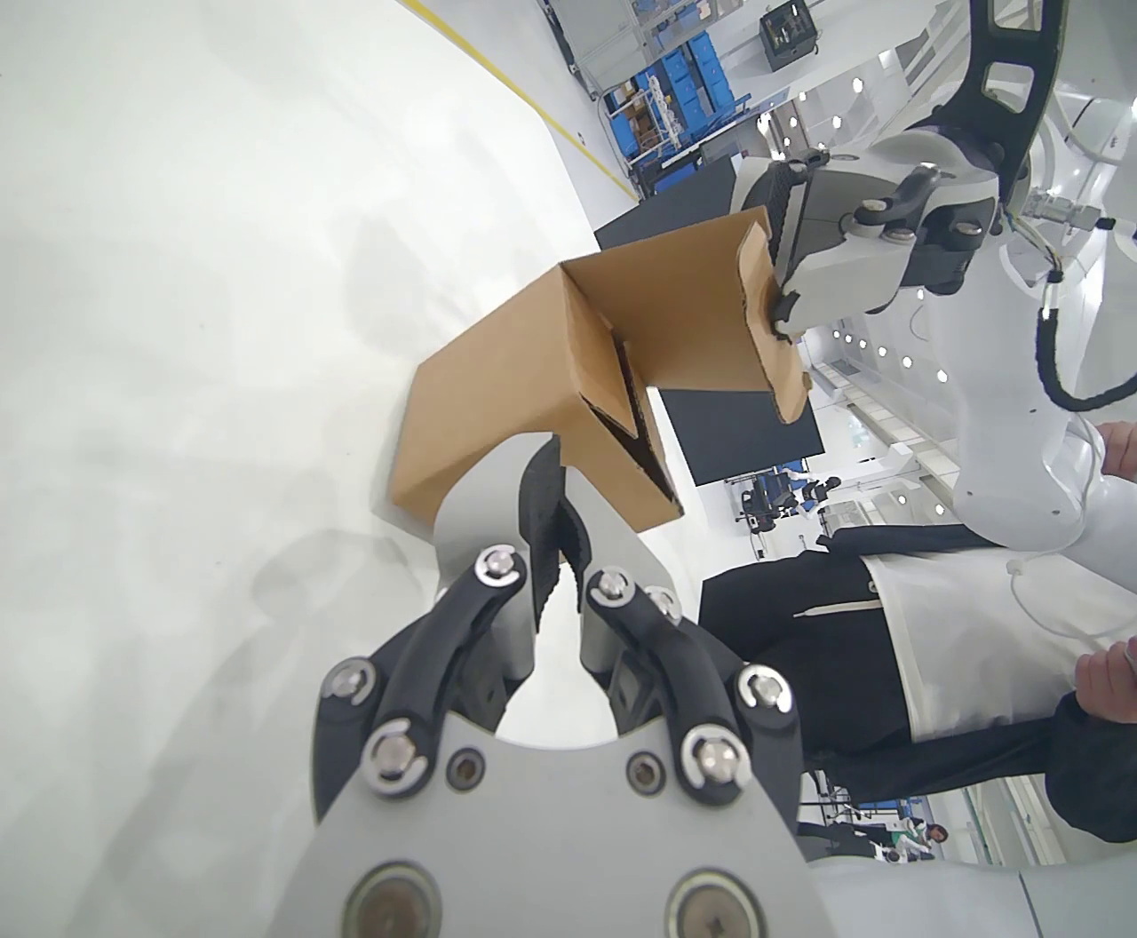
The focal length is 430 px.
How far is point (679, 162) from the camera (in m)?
6.087
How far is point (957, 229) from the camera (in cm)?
13.1
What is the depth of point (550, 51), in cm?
389.4
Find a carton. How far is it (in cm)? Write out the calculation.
Pixel: (677, 307)
Endpoints: (395, 455), (791, 342)
Apparent span = √((791 − 395)² + (455 − 342)²) = 412 px
Actual span ≈ 15.3 cm
Distance = focal length × actual span ÷ apparent span = 430 × 15.3 ÷ 412 = 16.0 cm
